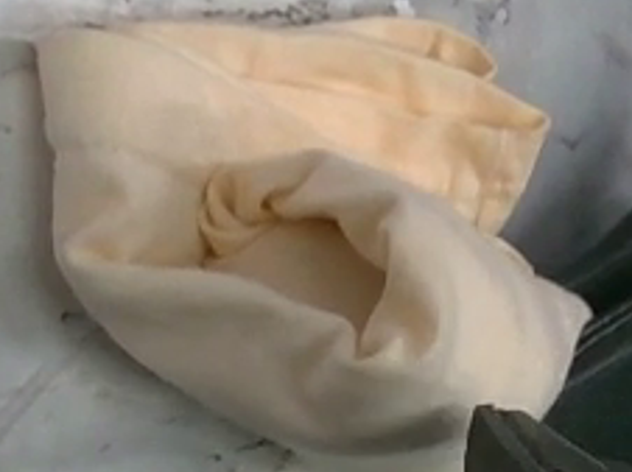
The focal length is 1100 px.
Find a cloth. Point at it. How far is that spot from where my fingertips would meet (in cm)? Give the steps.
Where the fingertips would meet: pixel (210, 434), depth: about 14.9 cm
Cloth: pixel (286, 199), depth: about 17.1 cm
Forward = object depth - fingertip depth = 17.1 - 14.9 = 2.2 cm
Right of the fingertips: about 1.1 cm
Down from the fingertips: about -3.4 cm
Total distance = sqrt(forward^2 + right^2 + down^2) = sqrt(2.2^2 + 1.1^2 + (-3.4)^2) = 4.2 cm
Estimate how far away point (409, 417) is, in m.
0.166
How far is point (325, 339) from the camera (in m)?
0.161
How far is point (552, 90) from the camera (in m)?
0.266
